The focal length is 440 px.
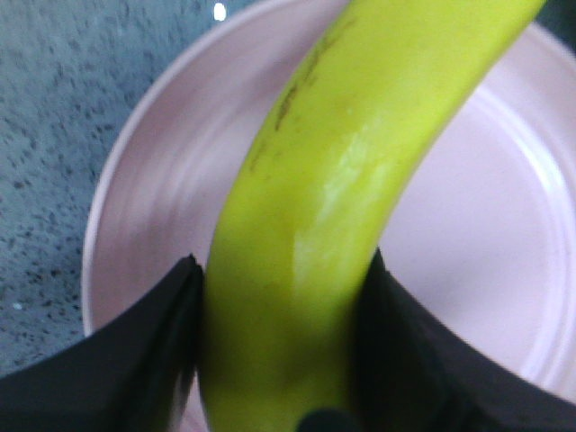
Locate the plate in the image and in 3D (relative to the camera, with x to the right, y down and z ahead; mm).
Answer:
(161, 208), at (-45, 4, 155)

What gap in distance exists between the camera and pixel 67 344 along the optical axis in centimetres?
16.0

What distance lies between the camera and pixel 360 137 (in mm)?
94

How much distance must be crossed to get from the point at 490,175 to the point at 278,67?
0.09 meters

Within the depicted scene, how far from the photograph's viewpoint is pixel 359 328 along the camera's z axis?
0.11 metres

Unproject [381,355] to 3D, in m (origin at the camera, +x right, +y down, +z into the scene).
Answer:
(0.020, 0.035, 0.098)

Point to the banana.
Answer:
[333, 180]

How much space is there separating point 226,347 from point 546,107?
5.80 inches

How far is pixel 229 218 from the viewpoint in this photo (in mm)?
102

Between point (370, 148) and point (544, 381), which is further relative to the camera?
point (544, 381)

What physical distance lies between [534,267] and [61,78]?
0.638ft

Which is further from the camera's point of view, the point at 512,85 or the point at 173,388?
the point at 512,85

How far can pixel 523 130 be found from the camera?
174mm

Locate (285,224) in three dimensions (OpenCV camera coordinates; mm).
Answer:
(-1, 6, 94)

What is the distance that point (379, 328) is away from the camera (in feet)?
0.33

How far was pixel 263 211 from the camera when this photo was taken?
9.6cm

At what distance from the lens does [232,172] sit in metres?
0.16

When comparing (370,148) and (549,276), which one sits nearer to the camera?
(370,148)
